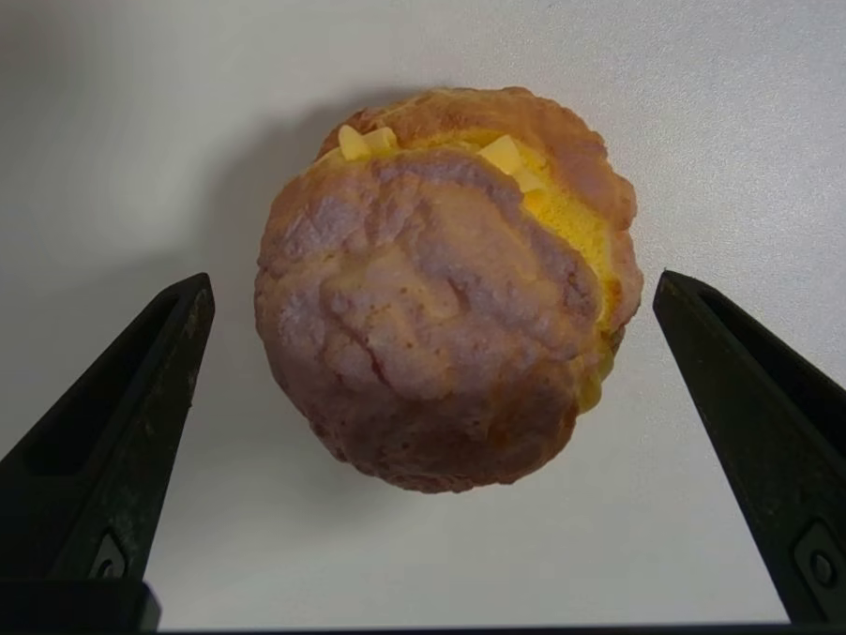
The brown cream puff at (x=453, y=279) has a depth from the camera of 90 mm.
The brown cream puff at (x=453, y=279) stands 62 mm high.
